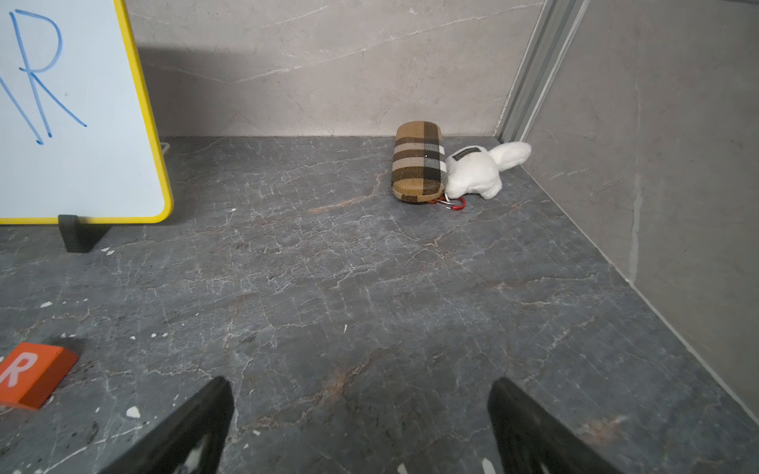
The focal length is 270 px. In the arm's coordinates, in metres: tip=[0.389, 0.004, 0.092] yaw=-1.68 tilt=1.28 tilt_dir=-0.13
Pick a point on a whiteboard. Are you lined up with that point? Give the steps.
Whiteboard: pixel (83, 165)
Going straight down, the gripper lands at: (359, 446)
Error right in the picture ≈ -0.233 m
Error up in the picture ≈ 0.161 m
Picture right, in the arm's axes = (cos(yaw), sin(yaw)) = (cos(-1.68), sin(-1.68)) = (-0.109, -0.994)
Picture up, in the arm's axes = (-sin(yaw), cos(yaw)) = (0.994, -0.109)
Move = error right * picture right + error up * picture up = -0.233 * (-0.109, -0.994) + 0.161 * (0.994, -0.109) = (0.185, 0.214) m
Target = tip + move = (0.389, 0.004) + (0.185, 0.214) = (0.574, 0.218) m
Distance to move = sqrt(0.185^2 + 0.214^2) = 0.283 m
Lined up (within 0.02 m)? 0.283 >= 0.02, so no
